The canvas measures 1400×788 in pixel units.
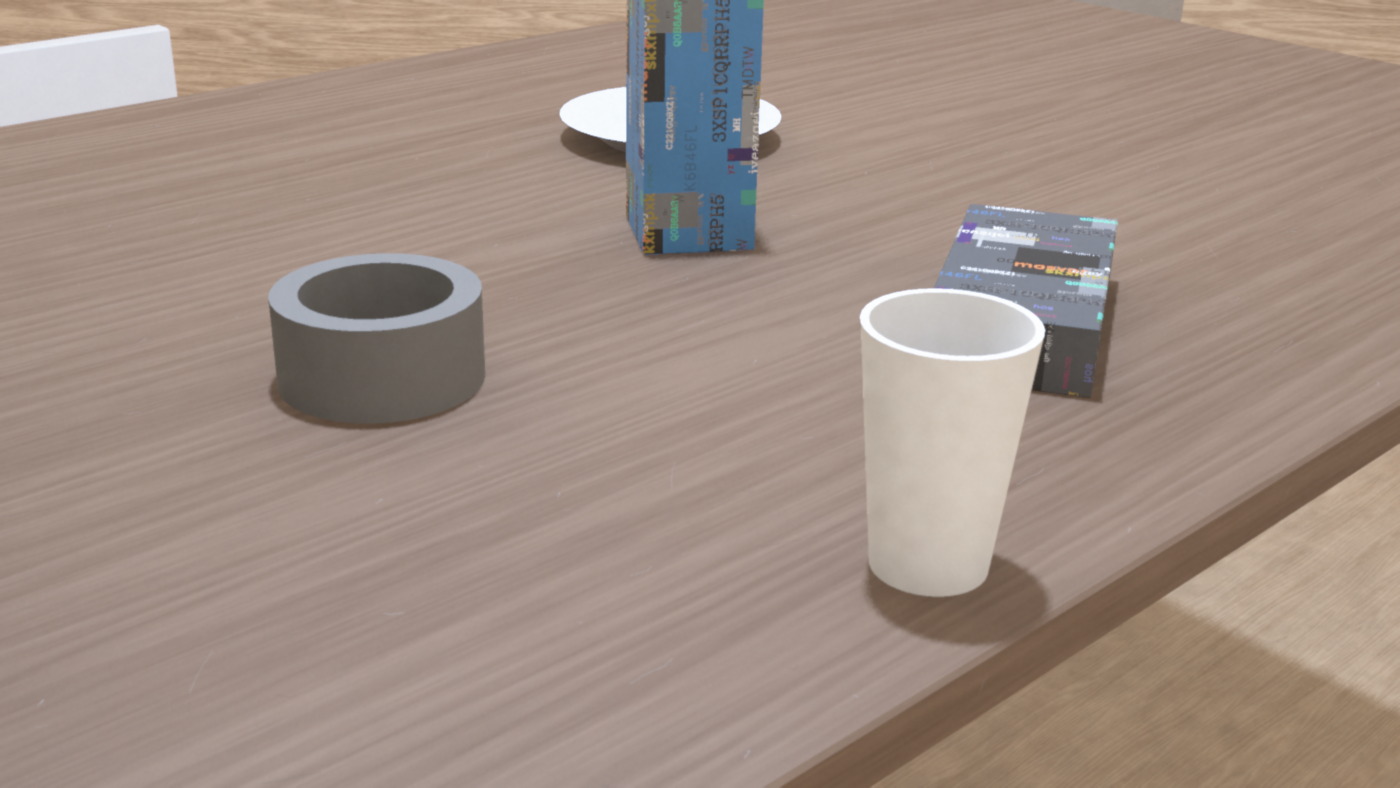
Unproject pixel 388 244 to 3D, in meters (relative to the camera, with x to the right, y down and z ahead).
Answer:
(-0.193, -0.093, 0.971)

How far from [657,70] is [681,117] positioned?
3.2 cm

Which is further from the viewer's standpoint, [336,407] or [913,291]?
[336,407]

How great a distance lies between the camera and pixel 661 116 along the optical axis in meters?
0.928

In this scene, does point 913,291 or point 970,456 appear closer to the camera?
point 970,456

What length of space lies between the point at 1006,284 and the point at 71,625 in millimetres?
485

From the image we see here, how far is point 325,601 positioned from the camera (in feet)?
2.000

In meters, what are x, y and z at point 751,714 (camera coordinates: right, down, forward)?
(0.018, 0.113, 0.551)

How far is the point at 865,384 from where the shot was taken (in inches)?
23.73

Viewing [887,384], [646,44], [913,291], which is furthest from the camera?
[646,44]

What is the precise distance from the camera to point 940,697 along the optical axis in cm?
57.3

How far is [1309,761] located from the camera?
192.6 cm

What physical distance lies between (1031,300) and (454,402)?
11.72 inches

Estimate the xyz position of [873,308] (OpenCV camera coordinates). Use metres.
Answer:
(0.068, -0.033, 0.610)

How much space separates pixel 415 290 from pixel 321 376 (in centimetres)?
9.0

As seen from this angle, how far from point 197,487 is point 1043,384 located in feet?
1.349

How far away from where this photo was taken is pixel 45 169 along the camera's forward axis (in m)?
1.092

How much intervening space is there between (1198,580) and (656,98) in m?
1.633

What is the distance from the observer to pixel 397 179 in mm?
1089

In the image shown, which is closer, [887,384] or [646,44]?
[887,384]

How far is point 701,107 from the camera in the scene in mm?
930

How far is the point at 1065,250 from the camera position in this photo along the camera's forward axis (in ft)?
2.871

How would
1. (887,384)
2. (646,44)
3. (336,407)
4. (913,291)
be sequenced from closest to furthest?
(887,384), (913,291), (336,407), (646,44)
